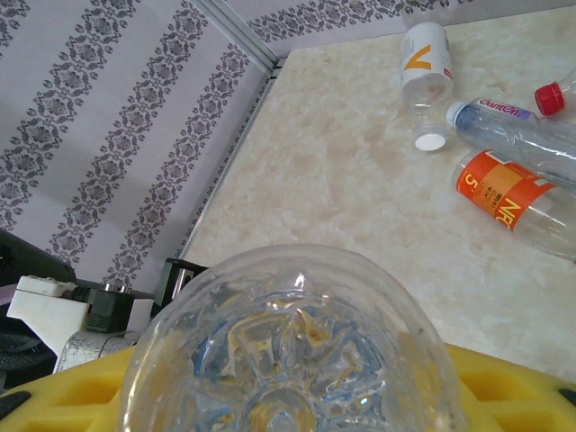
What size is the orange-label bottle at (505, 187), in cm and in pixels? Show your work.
Actual size ≈ 7.3 cm
Opposite edges: (470, 161), (528, 205)
Size in the image = √((528 - 470)² + (205 - 161)²) = 73 px
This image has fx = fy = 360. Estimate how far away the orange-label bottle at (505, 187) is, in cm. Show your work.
Depth = focal length × actual size / size in the image = 360 × 7.3 / 73 = 36.0 cm
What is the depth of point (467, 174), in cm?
37.6
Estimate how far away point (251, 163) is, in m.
0.770
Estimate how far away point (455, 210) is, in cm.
43.3
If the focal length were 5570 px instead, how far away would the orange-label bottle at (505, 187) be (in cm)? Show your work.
Depth = focal length × actual size / size in the image = 5570 × 7.3 / 73 = 557.0 cm
